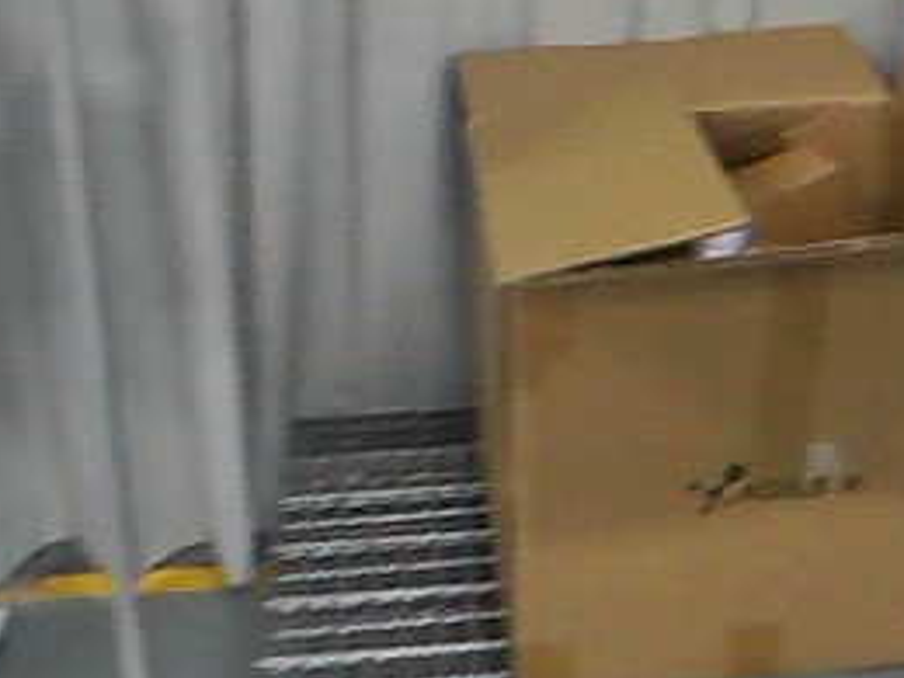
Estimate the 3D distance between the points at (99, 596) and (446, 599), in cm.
61.3
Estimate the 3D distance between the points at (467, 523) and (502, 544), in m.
0.12
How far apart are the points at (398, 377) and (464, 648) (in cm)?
59.1
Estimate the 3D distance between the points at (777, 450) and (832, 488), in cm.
7.4
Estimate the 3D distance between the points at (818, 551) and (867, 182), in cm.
50.7
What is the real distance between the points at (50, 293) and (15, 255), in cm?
6.3
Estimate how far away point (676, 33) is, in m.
2.09
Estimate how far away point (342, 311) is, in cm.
229.1
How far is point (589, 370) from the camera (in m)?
1.55
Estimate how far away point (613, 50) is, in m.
2.08
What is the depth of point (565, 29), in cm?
209.7
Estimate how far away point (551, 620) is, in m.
1.66
